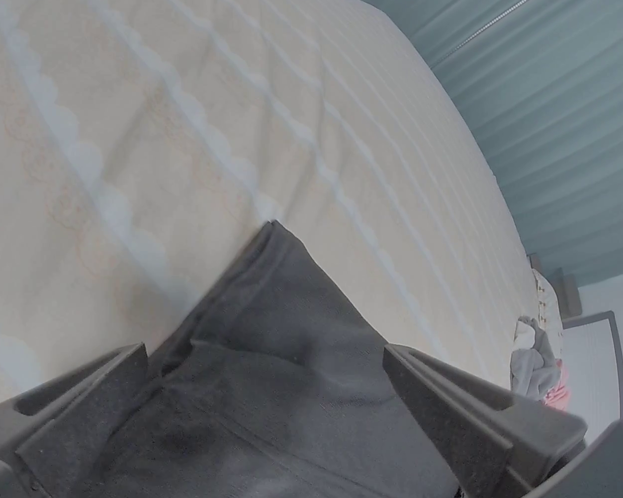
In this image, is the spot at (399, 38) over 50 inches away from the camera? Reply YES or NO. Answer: NO
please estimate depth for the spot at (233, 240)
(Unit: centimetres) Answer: 14.1
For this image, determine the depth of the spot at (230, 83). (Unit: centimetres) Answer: 16.8
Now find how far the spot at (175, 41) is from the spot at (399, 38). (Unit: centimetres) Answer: 98.0
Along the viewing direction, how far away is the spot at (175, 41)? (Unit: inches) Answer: 5.7
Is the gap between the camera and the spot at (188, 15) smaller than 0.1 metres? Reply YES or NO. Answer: NO
